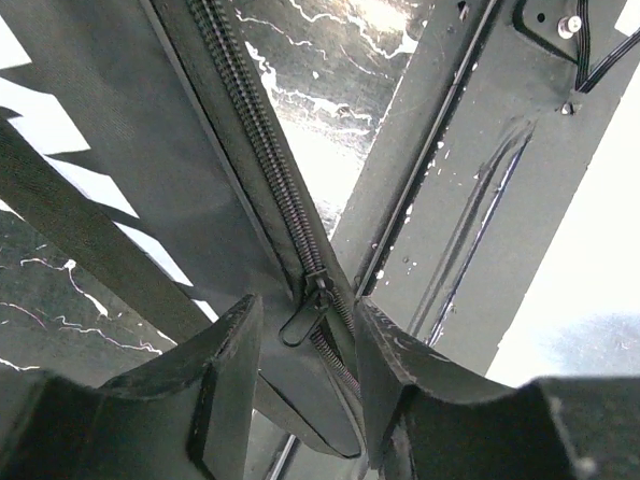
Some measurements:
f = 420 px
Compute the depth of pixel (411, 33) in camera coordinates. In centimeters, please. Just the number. 27.9
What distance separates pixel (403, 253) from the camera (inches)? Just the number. 11.9
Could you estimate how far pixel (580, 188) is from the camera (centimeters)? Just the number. 32.2
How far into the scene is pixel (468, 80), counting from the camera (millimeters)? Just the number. 292
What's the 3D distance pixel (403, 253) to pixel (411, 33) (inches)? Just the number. 5.8
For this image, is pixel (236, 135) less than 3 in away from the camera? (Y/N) N
